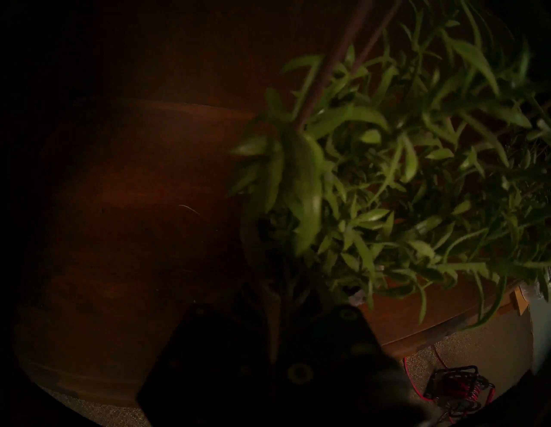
Which lies at the greater depth: the point at (116, 160) or the point at (251, 87)? Use a full sentence.
Of the point at (116, 160) and the point at (251, 87), the one farther from the camera is the point at (251, 87).
What's the distance from my viewpoint to the point at (453, 327)? Use a full sentence.
The point at (453, 327) lies at roughly 0.20 m from the camera.
I'd like to know the distance between the point at (116, 160) and the point at (151, 122). Use a full sentence.
The 3D distance between the point at (116, 160) and the point at (151, 122) comes to 0.06 m.
What's the distance from my viewpoint to the point at (151, 122)? Use a full sentence.
The camera is separated from the point at (151, 122) by 0.21 m.
Compute the depth of the point at (433, 366) in camera coordinates. Use a full sentence.
Measured from the camera, the point at (433, 366) is 0.94 m away.
So how far away from us is the point at (236, 272) in this picture? Use a full sentence.
From where the picture was taken, the point at (236, 272) is about 0.16 m away.
Distance of the point at (293, 101) from the lens? Use a full sentence.
From the viewpoint of this photo, the point at (293, 101) is 0.26 m away.
